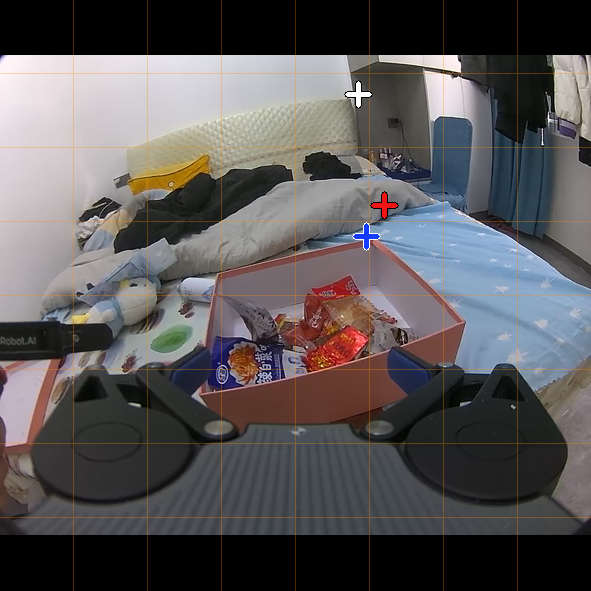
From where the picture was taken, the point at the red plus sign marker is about 88.5 centimetres away.
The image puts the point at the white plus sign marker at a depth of 176.7 centimetres.
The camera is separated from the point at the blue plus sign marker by 82.4 centimetres.
